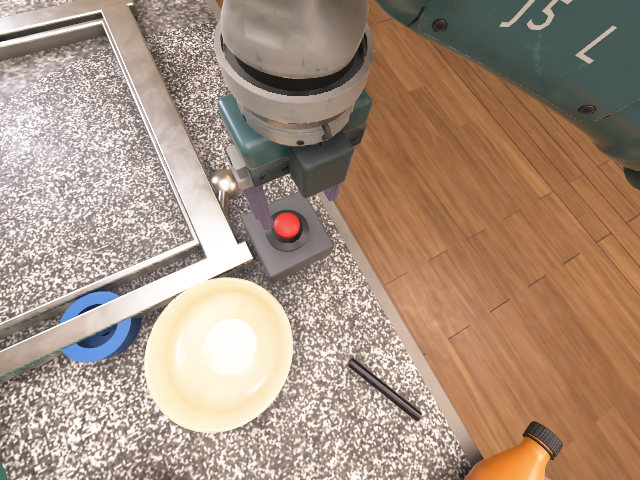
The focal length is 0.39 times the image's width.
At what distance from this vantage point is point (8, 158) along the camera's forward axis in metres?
0.374

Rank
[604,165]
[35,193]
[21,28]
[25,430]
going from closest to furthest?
[25,430], [35,193], [21,28], [604,165]

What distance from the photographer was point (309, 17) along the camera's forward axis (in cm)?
8.3

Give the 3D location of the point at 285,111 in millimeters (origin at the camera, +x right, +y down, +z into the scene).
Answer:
(-14, -54, 111)

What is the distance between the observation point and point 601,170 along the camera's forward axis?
1.613 m

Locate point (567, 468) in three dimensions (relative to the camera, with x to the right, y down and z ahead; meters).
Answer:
(1.034, 0.955, 1.115)

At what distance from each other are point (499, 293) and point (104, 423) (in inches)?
60.08

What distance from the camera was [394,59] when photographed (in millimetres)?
1745

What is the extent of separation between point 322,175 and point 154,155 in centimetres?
35.6

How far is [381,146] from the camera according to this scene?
152.8 centimetres

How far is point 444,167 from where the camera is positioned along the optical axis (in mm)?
1521

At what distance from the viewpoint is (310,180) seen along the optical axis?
0.152 m

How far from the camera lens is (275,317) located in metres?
0.317

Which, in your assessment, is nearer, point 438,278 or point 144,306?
point 144,306

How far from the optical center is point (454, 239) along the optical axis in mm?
1390

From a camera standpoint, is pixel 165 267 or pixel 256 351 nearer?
pixel 256 351

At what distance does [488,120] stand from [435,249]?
3.142 ft

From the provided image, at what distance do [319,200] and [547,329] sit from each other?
149.7 centimetres

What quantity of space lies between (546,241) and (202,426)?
1.783 meters

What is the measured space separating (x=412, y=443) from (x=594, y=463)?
1.510 m

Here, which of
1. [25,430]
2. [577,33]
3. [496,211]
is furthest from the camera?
[496,211]

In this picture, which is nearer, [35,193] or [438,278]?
[35,193]

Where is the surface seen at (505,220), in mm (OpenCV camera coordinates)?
(1008, -106, 1451)
